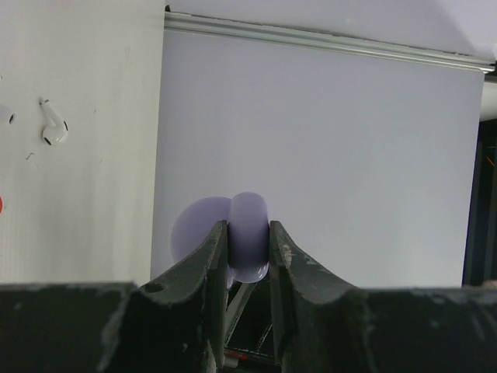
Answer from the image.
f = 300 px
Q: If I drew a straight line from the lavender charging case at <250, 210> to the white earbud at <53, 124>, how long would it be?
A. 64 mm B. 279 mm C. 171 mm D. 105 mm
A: C
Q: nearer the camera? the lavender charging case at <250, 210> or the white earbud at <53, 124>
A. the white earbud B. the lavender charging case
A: B
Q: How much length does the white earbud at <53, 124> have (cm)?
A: 2.7 cm
